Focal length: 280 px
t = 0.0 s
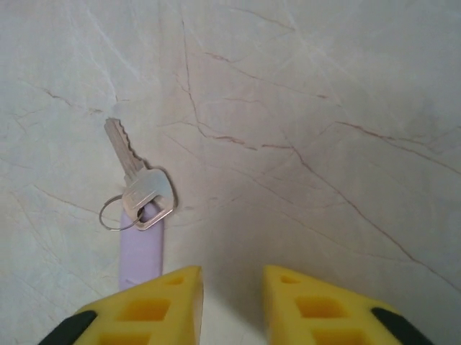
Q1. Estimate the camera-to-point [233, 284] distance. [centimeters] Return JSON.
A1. {"estimate_cm": 10.0}

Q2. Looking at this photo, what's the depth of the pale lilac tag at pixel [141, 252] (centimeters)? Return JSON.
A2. {"estimate_cm": 12.0}

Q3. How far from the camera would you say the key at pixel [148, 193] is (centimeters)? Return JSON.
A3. {"estimate_cm": 11.7}

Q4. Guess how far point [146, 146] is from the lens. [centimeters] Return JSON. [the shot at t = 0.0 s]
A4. {"estimate_cm": 11.7}

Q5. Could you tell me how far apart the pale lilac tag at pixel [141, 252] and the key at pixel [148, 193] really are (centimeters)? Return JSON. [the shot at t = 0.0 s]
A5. {"estimate_cm": 2.6}

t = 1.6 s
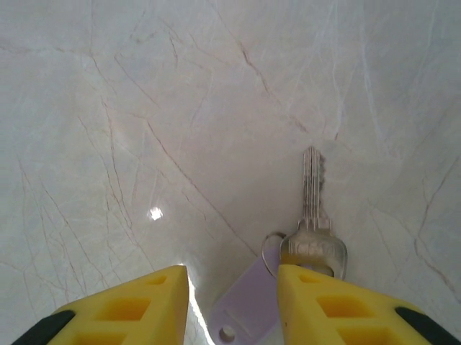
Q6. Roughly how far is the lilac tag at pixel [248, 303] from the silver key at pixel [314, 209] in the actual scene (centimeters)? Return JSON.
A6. {"estimate_cm": 4.4}

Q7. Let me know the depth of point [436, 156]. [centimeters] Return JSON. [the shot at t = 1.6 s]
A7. {"estimate_cm": 10.0}

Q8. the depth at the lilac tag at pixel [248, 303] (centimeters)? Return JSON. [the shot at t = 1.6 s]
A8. {"estimate_cm": 10.9}

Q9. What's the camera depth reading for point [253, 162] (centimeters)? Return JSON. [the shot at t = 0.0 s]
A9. {"estimate_cm": 9.4}

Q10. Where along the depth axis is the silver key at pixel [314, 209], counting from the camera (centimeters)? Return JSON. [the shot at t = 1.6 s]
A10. {"estimate_cm": 10.8}

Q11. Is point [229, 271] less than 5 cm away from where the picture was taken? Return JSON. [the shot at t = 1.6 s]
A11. {"estimate": false}

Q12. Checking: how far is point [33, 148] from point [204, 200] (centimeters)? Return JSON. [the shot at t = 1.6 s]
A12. {"estimate_cm": 9.5}

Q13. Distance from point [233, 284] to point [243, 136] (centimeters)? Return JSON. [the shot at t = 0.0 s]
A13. {"estimate_cm": 5.2}

